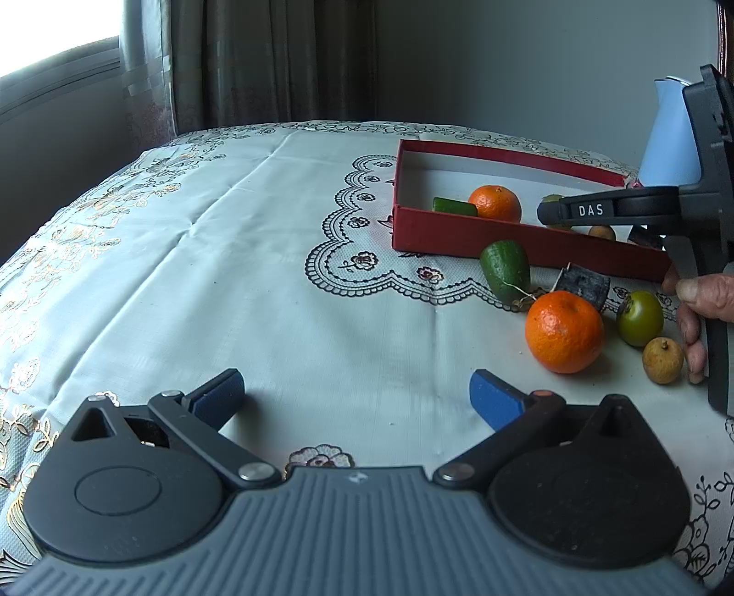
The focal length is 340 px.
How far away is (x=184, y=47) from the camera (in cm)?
52.2

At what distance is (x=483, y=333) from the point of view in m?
0.18

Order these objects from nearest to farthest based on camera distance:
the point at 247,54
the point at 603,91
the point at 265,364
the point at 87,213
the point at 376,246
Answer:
the point at 265,364, the point at 376,246, the point at 87,213, the point at 247,54, the point at 603,91

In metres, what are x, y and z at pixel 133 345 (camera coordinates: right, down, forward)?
(-0.132, 0.032, 0.168)

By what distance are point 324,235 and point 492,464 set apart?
0.22 m

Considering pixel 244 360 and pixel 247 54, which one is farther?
pixel 247 54

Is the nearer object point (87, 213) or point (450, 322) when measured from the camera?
point (450, 322)

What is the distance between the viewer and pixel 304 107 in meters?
0.90

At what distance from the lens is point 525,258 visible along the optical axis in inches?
7.65

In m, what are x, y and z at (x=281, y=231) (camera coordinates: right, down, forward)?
(-0.060, -0.048, 0.265)

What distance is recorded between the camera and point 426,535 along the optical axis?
44mm

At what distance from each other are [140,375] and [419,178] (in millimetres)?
314

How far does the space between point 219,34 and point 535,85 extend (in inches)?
38.35

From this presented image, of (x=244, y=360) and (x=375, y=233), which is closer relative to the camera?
(x=244, y=360)

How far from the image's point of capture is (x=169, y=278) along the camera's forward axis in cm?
21.7

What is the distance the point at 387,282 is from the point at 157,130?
0.71 meters

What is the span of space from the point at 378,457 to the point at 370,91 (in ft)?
4.43

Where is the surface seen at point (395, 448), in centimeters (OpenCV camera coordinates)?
(1.5, 6.4, 13.0)

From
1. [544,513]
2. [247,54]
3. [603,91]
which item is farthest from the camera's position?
[603,91]

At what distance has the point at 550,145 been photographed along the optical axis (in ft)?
1.82

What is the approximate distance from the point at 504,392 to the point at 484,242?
137 mm

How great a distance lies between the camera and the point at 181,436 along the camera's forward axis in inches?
2.78

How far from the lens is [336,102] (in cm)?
110.0
